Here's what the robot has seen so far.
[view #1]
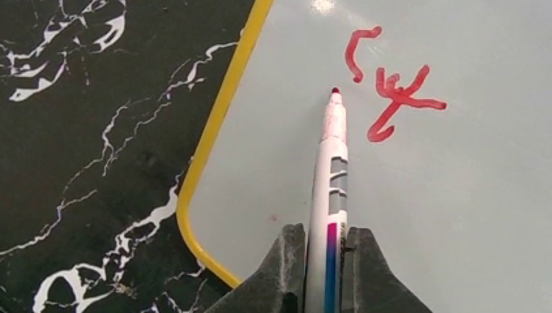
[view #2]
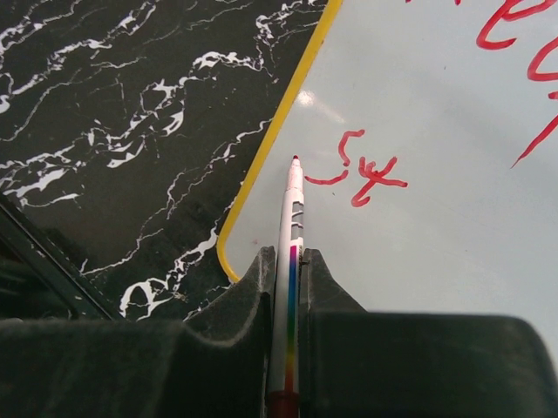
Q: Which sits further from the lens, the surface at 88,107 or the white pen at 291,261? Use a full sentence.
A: Given the white pen at 291,261 and the surface at 88,107, the farther one from the lens is the surface at 88,107.
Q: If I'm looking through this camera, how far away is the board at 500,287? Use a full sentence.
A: The camera sees the board at 500,287 at a depth of 17.3 cm.
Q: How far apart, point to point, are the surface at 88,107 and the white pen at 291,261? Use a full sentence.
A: Measured point to point, the surface at 88,107 and the white pen at 291,261 are 29.5 cm apart.
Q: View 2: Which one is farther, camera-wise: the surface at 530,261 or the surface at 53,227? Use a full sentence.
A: From the camera's viewpoint, the farther of the surface at 530,261 and the surface at 53,227 is the surface at 53,227.
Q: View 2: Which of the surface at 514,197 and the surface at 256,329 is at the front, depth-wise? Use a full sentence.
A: Between the surface at 514,197 and the surface at 256,329, the one closer to the camera is the surface at 256,329.
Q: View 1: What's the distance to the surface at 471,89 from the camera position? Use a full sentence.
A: The camera's distance to the surface at 471,89 comes out to 17.9 cm.
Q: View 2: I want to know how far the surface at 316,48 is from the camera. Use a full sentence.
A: Seen from the camera, the surface at 316,48 lies at a depth of 18.5 cm.
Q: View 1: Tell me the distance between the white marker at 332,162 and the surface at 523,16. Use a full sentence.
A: The white marker at 332,162 and the surface at 523,16 sit about 7.3 cm from each other.
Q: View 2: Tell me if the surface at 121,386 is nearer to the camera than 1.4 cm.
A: No.
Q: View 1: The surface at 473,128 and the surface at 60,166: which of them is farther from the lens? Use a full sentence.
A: Between the surface at 473,128 and the surface at 60,166, the one lying at greater depth is the surface at 60,166.
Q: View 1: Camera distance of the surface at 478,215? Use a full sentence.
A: The distance between the lens and the surface at 478,215 is 19.1 cm.
